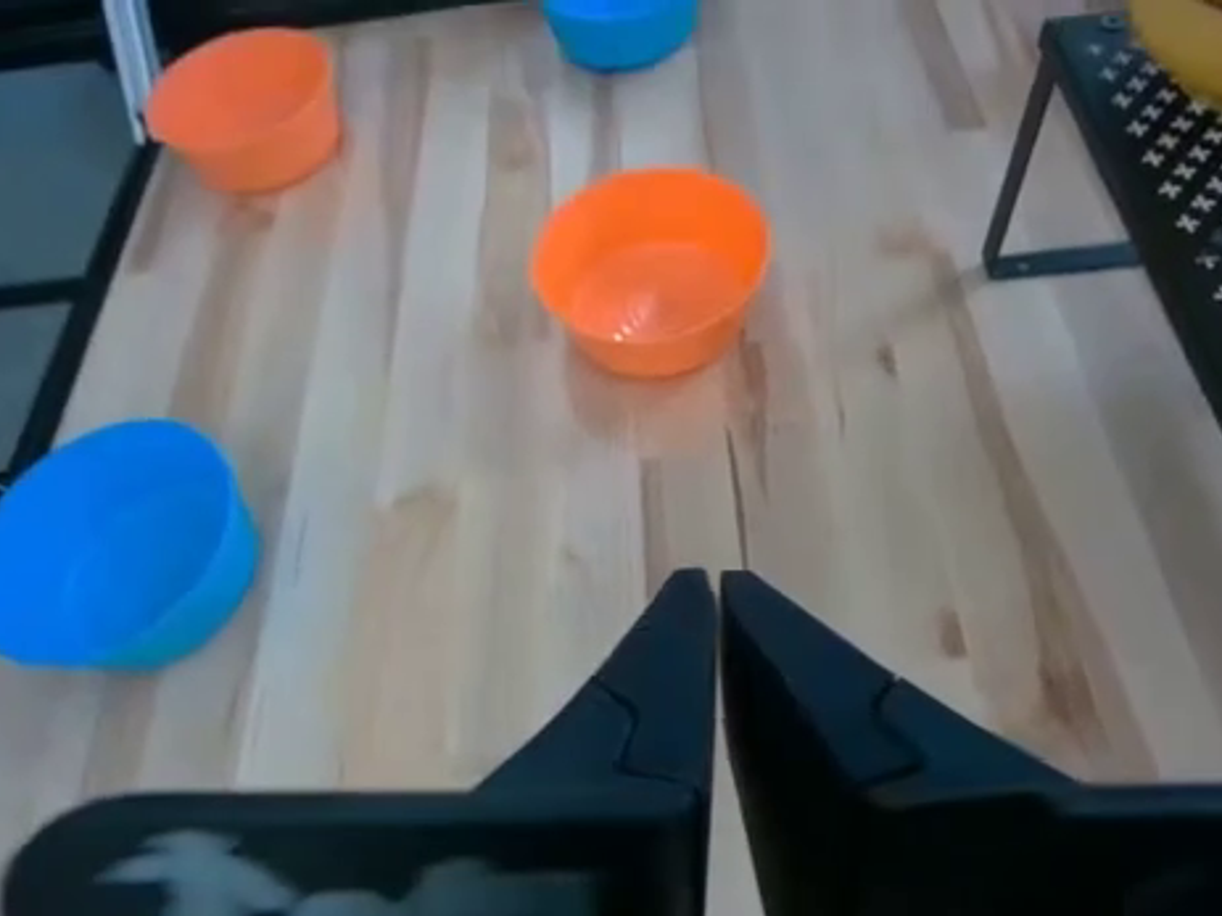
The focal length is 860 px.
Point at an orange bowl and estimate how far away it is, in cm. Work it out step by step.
Pixel: (650, 254)
Edges: (546, 225), (744, 306)
Size in the image = sqrt((744 - 546)^2 + (306 - 225)^2) = 214 px
Real size: about 11.1 cm
Depth = focal length * real size / size in the image = 860 * 11.1 / 214 = 44.6 cm
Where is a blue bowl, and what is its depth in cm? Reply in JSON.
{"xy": [112, 563], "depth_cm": 41.2}
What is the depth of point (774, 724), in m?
0.078
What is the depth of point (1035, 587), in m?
0.364
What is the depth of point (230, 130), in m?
0.575
